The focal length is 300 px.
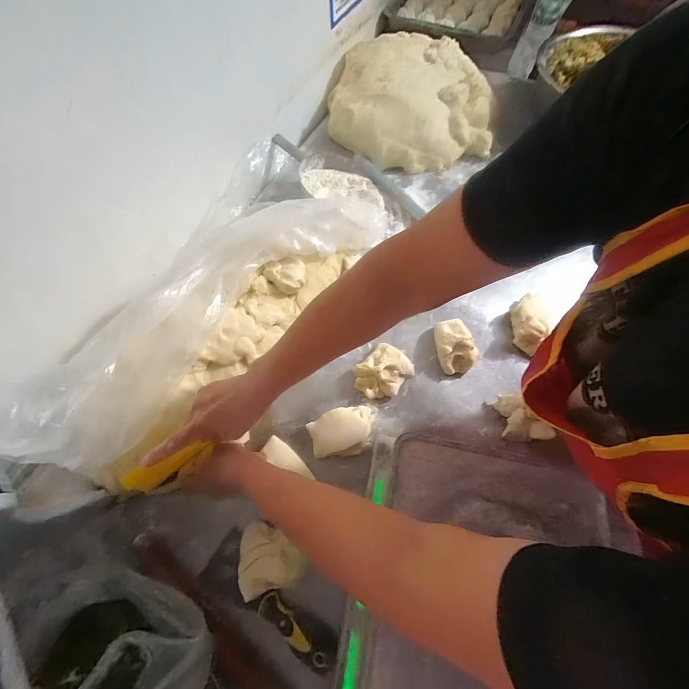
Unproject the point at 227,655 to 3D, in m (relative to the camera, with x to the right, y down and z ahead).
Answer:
(-0.143, 0.379, 0.361)

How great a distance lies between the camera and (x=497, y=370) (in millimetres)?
510

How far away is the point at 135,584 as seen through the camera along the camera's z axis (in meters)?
0.366

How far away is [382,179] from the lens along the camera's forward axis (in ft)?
2.295

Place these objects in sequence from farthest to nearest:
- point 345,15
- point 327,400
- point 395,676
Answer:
1. point 345,15
2. point 327,400
3. point 395,676

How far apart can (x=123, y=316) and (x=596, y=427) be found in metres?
0.544

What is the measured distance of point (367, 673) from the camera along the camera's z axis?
274 millimetres

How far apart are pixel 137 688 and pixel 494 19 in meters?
1.596

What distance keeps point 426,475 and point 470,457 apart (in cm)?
5.6

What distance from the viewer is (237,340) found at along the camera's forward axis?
44.9 cm

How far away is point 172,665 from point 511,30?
1.514m

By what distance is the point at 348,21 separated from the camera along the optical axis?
2.731 ft

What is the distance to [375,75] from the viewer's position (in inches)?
28.04

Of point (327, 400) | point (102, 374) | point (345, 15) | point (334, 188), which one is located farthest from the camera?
point (345, 15)

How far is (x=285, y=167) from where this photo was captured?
0.671 meters

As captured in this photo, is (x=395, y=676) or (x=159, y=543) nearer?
(x=395, y=676)

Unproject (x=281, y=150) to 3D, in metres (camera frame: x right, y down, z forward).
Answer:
(-0.140, -0.433, 0.660)

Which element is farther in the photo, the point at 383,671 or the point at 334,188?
the point at 334,188

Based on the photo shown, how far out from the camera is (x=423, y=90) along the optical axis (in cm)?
69.7

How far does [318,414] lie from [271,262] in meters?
0.274

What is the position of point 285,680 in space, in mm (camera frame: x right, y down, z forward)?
(-70, 403, 355)

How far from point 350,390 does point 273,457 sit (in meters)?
0.162

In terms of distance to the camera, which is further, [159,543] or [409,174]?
[409,174]
